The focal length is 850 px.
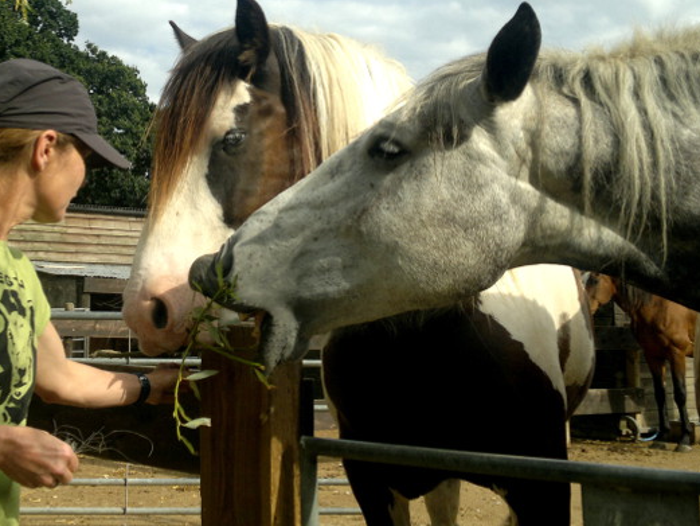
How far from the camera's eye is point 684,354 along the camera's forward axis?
31.1ft

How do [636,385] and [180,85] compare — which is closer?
[180,85]

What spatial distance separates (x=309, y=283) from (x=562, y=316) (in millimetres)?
1418

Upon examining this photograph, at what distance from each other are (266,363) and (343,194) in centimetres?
45

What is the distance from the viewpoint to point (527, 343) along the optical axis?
2659 millimetres

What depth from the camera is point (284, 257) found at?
6.64 ft

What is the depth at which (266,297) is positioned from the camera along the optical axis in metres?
2.01

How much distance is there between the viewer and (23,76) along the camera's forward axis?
1.70 metres

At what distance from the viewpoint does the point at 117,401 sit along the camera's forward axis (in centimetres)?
211

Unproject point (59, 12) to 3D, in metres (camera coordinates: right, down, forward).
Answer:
(-13.63, -11.74, 39.32)

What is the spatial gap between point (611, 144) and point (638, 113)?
3.5 inches

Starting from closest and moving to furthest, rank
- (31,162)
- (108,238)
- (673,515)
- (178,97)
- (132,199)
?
1. (673,515)
2. (31,162)
3. (178,97)
4. (108,238)
5. (132,199)

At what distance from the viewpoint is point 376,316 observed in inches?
82.1

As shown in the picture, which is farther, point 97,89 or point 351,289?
point 97,89

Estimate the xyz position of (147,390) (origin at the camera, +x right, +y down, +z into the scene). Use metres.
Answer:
(-0.51, 0.32, 2.13)

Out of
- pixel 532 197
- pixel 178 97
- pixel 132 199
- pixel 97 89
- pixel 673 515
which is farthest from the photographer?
pixel 97 89

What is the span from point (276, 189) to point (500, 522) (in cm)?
376

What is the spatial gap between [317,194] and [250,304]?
32cm

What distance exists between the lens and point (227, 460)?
2.14 metres

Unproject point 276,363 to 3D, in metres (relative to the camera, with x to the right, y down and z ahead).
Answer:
(-0.18, 0.24, 2.00)

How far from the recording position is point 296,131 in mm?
2889

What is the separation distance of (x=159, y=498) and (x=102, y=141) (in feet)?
17.0

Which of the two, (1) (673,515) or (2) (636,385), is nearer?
(1) (673,515)
